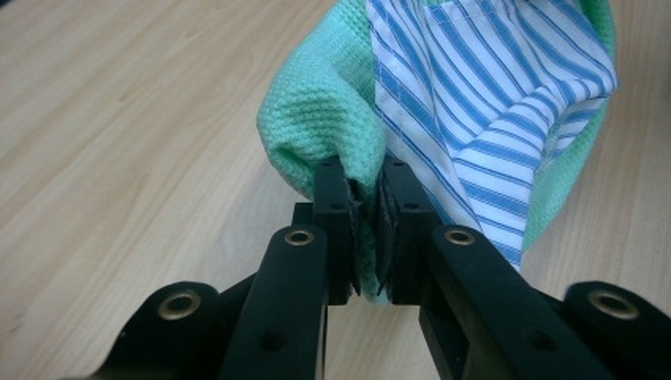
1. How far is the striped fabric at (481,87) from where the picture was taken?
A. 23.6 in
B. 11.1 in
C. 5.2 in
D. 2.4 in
C
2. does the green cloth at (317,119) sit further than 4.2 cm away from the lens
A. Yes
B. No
A
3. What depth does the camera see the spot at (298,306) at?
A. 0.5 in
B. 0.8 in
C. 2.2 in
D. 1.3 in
C
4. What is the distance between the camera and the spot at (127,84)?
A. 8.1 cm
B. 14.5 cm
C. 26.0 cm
C
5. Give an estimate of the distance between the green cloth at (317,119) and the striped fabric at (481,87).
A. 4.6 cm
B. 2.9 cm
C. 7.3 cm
C
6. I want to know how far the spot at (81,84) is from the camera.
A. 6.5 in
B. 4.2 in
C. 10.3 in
C
